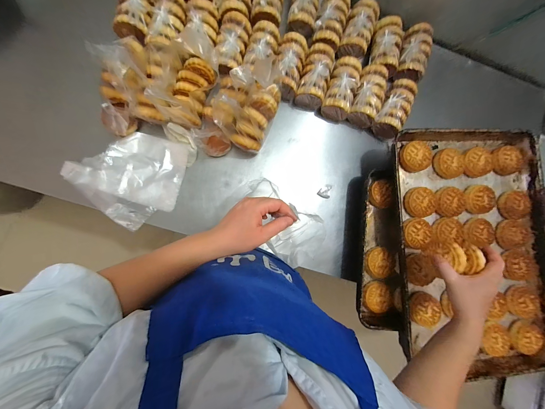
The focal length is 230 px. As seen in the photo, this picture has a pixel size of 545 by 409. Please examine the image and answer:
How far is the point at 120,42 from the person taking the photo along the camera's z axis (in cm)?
55.1

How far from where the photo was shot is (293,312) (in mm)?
248

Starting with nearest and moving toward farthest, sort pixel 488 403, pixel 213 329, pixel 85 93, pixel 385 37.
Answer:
pixel 213 329 < pixel 385 37 < pixel 85 93 < pixel 488 403

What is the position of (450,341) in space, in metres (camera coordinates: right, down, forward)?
(0.317, 0.243, 0.412)

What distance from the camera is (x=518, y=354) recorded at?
1.943 feet

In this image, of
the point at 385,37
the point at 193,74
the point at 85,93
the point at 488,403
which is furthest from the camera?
the point at 488,403

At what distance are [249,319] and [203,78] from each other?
58.0cm

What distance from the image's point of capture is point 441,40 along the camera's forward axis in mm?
745

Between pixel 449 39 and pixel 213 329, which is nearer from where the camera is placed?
pixel 213 329

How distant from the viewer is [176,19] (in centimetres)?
57.3

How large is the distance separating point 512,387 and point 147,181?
7.794 feet

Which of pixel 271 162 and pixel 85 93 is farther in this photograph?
pixel 85 93

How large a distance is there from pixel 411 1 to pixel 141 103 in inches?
33.53

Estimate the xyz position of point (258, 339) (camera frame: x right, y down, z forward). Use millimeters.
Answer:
(-12, 115, 197)

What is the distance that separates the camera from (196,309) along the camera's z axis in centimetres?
21.5

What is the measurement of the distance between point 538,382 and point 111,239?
8.691 ft

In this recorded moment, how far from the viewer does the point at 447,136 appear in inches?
23.51

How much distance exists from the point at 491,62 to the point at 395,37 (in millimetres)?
343

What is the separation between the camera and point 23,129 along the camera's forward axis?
69.5 centimetres

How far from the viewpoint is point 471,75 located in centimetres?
74.4

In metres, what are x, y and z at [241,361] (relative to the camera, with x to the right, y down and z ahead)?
(-0.025, 0.123, 0.182)

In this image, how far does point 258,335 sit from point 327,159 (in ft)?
1.813

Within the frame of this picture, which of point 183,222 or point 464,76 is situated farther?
point 464,76
